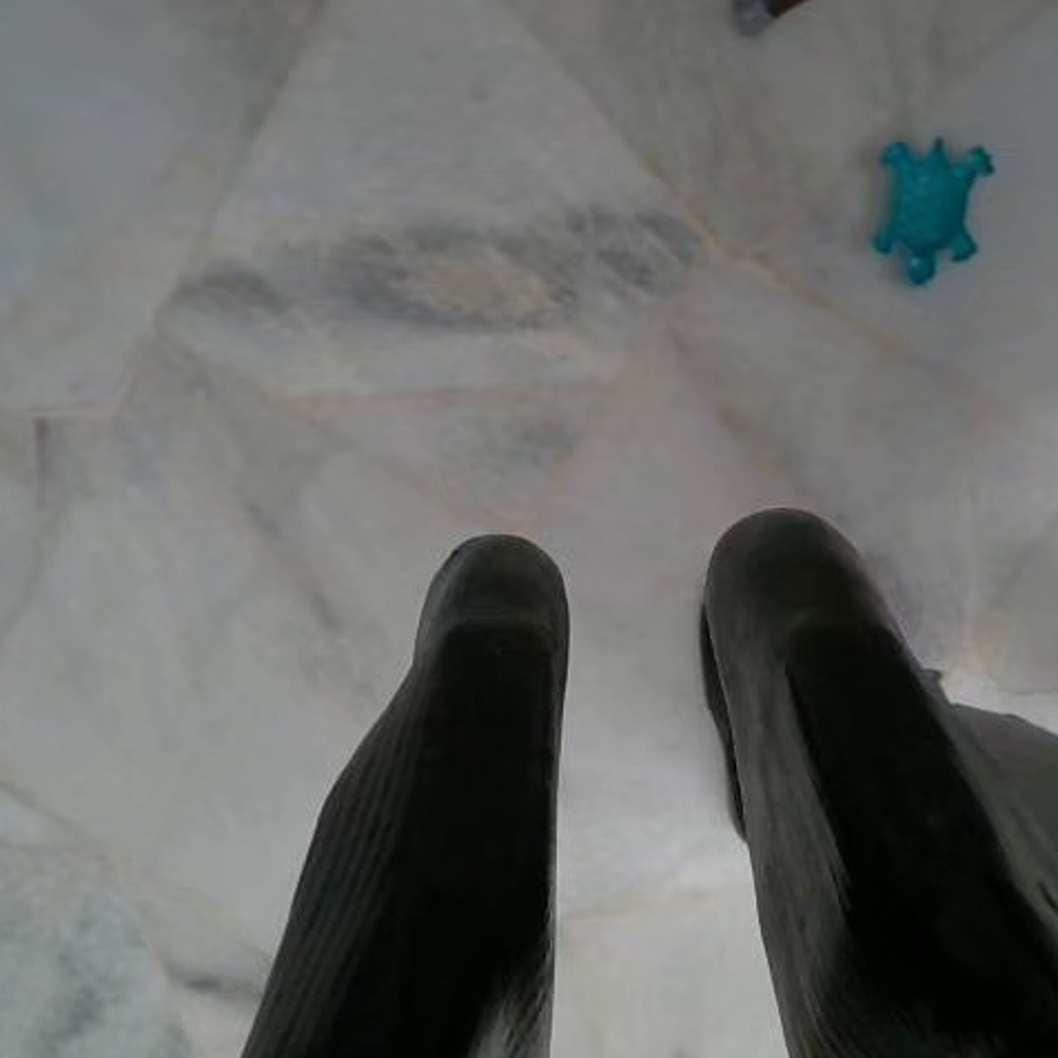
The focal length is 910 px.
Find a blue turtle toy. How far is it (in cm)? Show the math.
Location: (928, 202)
Opposite edges: (927, 281), (939, 138)
Span in pixels = √((939 - 927)² + (281 - 138)²) = 144 px
Physical span ≈ 9.1 cm
Distance from the camera = focal length × physical span / span in pixels = 910 × 9.1 / 144 = 57.5 cm
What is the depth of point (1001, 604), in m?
0.614
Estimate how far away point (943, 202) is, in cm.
57.8
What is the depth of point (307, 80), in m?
0.635
